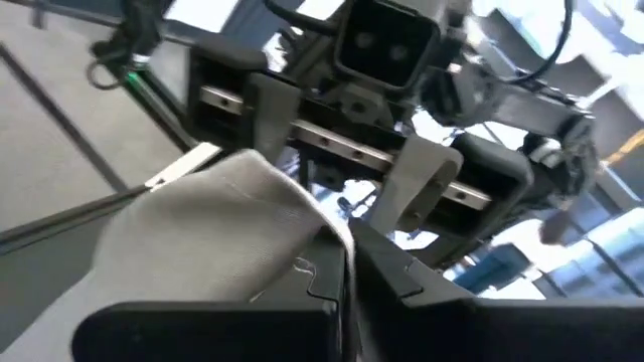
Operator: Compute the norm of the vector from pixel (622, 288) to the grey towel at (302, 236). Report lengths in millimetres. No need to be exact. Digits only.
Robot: 5596
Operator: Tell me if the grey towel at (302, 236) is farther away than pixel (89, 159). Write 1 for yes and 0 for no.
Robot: 0
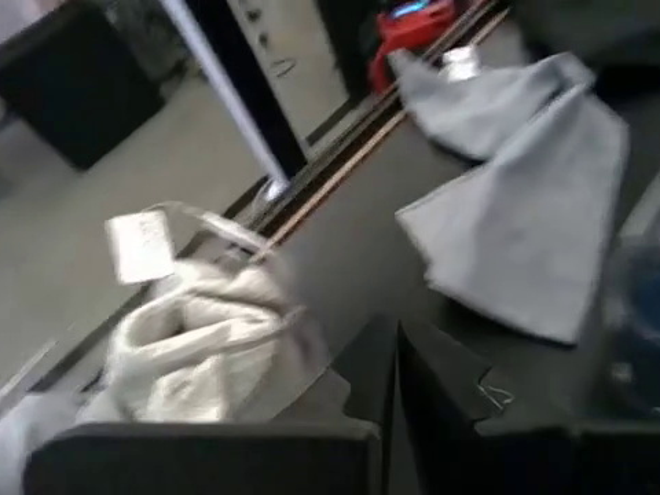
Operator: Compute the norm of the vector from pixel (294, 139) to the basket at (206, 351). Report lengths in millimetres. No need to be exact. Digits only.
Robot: 1322
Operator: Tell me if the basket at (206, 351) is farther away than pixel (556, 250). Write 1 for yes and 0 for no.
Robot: 0
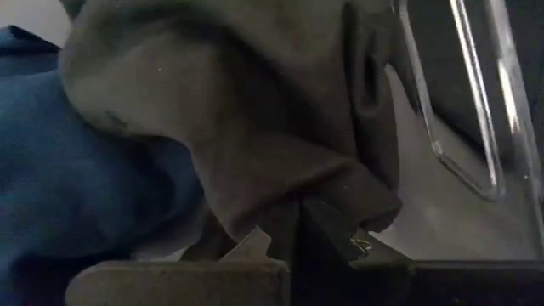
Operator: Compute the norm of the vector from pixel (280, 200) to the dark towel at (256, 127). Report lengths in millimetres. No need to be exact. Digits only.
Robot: 28
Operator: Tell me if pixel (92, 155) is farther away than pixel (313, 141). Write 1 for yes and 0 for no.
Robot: 1
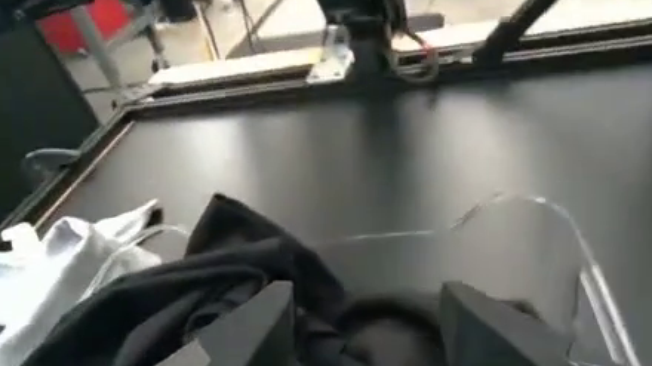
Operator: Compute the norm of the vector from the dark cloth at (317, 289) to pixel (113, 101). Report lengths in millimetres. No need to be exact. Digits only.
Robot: 3113
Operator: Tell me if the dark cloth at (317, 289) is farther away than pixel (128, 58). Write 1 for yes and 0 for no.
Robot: 0
